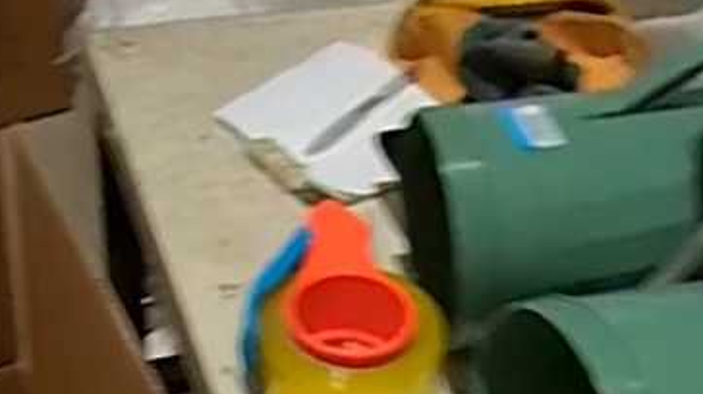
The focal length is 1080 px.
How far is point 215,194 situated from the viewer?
2.943 feet

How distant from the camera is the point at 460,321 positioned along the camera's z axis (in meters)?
0.692

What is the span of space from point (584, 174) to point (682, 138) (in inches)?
2.39

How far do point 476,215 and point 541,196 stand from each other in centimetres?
4.0

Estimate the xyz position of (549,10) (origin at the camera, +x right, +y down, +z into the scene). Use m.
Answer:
(0.184, -0.176, 1.058)

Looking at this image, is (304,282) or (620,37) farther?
(620,37)

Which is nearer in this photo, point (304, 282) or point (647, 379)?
point (647, 379)

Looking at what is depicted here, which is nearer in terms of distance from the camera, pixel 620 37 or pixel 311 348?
pixel 311 348

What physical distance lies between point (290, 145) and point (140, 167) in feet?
0.444

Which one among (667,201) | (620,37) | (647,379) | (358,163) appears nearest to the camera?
(647,379)

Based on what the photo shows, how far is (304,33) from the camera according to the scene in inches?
49.04

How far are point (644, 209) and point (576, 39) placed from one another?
41.3 cm

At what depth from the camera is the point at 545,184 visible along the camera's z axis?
2.195ft

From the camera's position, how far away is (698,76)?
2.283 feet

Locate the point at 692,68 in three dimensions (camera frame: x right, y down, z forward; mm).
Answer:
(199, -76, 678)

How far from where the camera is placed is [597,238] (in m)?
0.670

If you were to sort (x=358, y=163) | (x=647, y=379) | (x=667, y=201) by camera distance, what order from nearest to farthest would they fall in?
(x=647, y=379)
(x=667, y=201)
(x=358, y=163)

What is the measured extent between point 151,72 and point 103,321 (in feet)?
0.901

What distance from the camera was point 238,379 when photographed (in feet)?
2.382

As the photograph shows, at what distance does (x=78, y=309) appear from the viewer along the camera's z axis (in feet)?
3.250

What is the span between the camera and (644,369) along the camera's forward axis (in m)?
0.562

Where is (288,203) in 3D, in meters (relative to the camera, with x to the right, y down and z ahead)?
(-0.054, 0.006, 0.927)

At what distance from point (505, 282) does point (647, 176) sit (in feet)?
0.339
